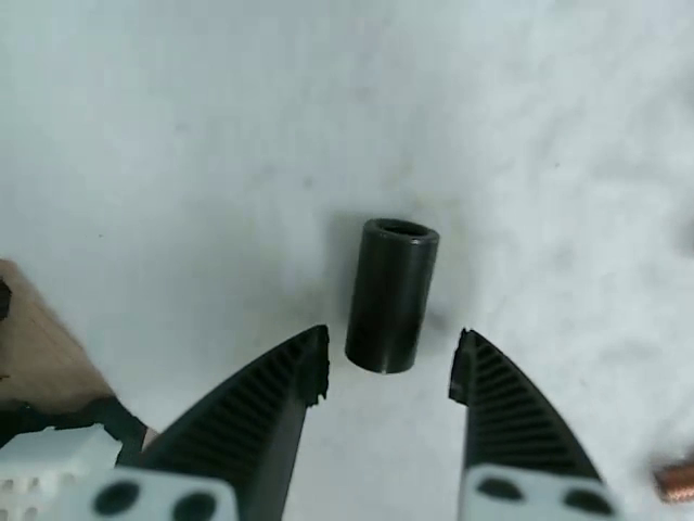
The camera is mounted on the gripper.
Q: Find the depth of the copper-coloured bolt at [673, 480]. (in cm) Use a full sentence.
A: Measured from the camera, the copper-coloured bolt at [673, 480] is 12.6 cm away.
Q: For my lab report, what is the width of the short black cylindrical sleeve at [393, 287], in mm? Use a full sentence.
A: The short black cylindrical sleeve at [393, 287] measures 17 mm across.
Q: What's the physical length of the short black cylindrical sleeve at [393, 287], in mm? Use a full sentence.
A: The maximum extent of the short black cylindrical sleeve at [393, 287] is roughly 36 mm.
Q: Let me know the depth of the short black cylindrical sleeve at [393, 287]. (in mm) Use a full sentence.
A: The short black cylindrical sleeve at [393, 287] appears at a camera distance of 108 mm.
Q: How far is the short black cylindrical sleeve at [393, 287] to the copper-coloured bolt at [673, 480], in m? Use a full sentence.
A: The Euclidean distance from the short black cylindrical sleeve at [393, 287] to the copper-coloured bolt at [673, 480] measures 0.092 m.
